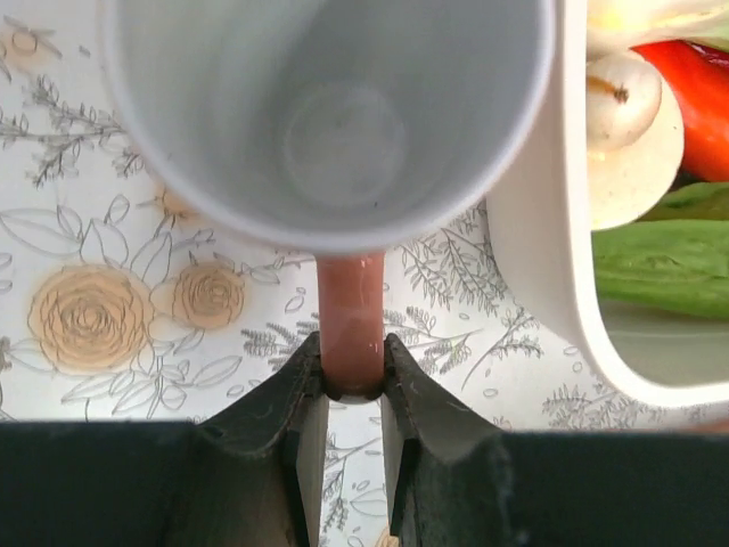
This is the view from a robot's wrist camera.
distance camera to pixel (x=157, y=304) (inches): 7.1
distance camera to pixel (x=660, y=133) (inches): 8.0
distance camera to the pink mug at (x=332, y=115) (inches): 5.6
distance camera to pixel (x=638, y=133) (inches): 6.6
distance camera to pixel (x=141, y=227) (inches): 6.9
distance camera to pixel (x=706, y=112) (inches): 9.0
more distant of pixel (x=119, y=388) / pixel (x=308, y=465): pixel (x=119, y=388)
